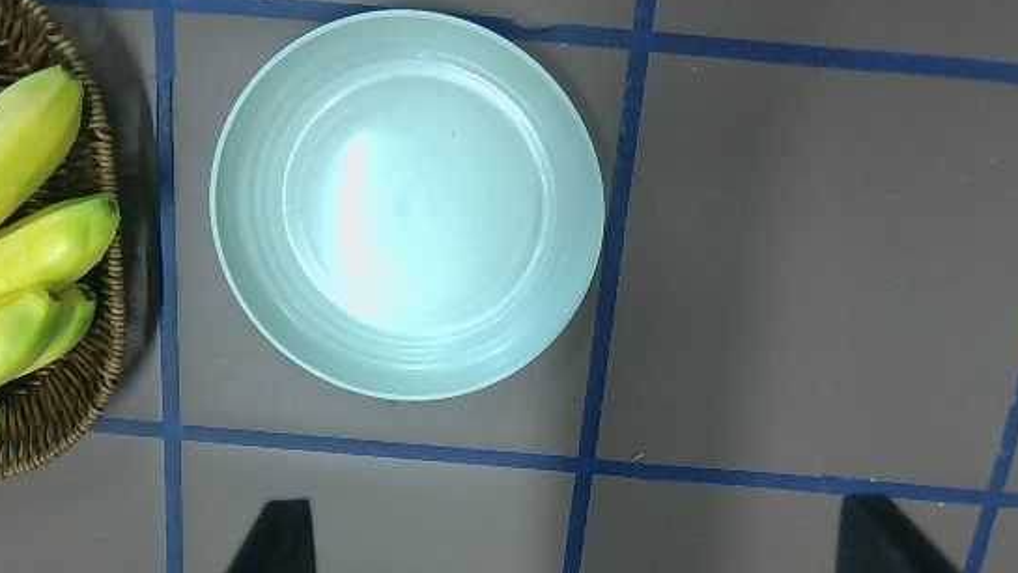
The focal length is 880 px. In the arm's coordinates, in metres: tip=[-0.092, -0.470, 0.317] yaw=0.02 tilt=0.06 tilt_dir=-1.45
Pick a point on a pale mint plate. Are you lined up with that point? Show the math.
Pale mint plate: pixel (408, 195)
Where the gripper would land: (542, 224)
Gap right in the image ~ -0.069 m
Gap up in the image ~ 0.016 m
Image right, in the arm's axes = (cos(yaw), sin(yaw)) = (cos(0.02), sin(0.02)) = (1.000, 0.020)
Image up, in the arm's axes = (-sin(yaw), cos(yaw)) = (-0.020, 1.000)
Move = gap right * image right + gap up * image up = -0.069 * (1.000, 0.020) + 0.016 * (-0.020, 1.000) = (-0.069, 0.015) m
Goal = tip + move = (-0.092, -0.470) + (-0.069, 0.015) = (-0.161, -0.455) m
Length of the move = sqrt((-0.069)**2 + 0.015**2) = 0.071 m
Lined up (within 0.02 m)? 0.071 >= 0.02, so no
